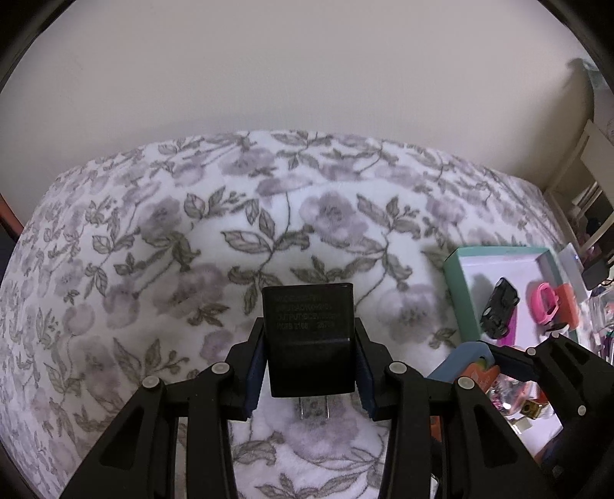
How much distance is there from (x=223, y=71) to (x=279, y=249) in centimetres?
30.9

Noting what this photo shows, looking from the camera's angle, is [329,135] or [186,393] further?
[329,135]

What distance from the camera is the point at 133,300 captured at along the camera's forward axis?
0.635 ft

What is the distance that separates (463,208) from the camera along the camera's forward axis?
0.275m

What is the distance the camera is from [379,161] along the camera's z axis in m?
0.309

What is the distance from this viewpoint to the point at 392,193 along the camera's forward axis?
0.273 meters

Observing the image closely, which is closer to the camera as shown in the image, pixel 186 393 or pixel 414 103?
pixel 186 393

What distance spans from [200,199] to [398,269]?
9.45 inches

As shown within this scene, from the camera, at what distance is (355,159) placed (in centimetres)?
30.8

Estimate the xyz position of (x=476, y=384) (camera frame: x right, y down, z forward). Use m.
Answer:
(0.062, 0.044, 0.061)

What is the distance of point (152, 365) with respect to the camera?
164 millimetres

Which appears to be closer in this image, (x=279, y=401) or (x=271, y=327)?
(x=271, y=327)

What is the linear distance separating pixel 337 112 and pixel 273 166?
151mm

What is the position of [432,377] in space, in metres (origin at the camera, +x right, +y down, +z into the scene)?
(0.074, 0.067, 0.112)

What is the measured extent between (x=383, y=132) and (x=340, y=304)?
1.178ft

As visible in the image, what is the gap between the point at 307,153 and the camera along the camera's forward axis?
1.016 ft

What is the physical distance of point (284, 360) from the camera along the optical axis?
0.098 metres
